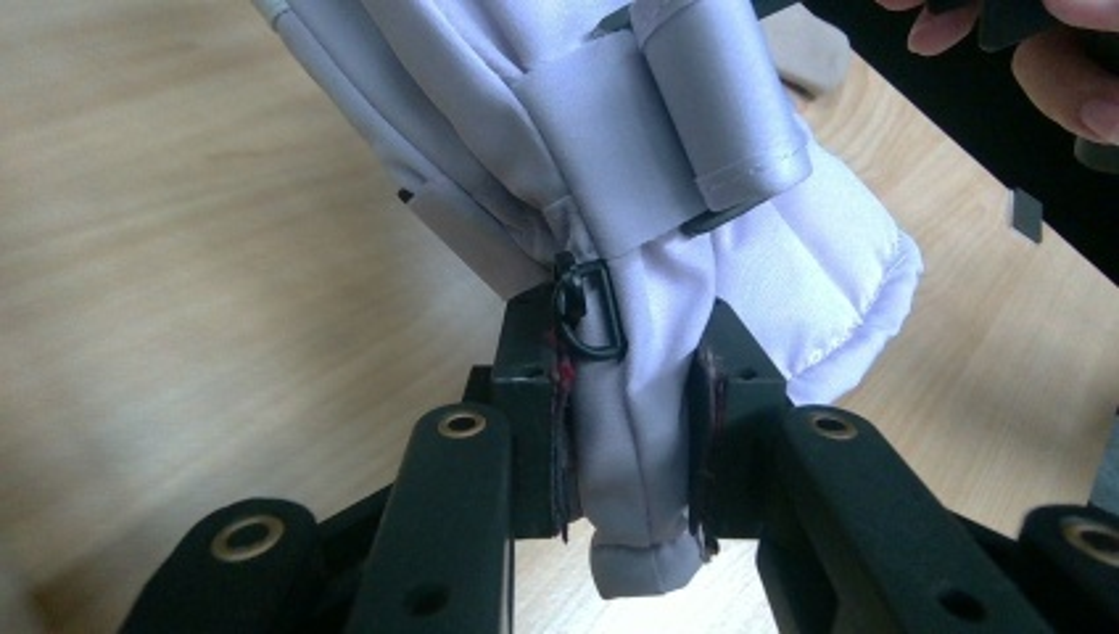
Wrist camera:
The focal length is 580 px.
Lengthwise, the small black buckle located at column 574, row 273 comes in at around 1.6 cm.
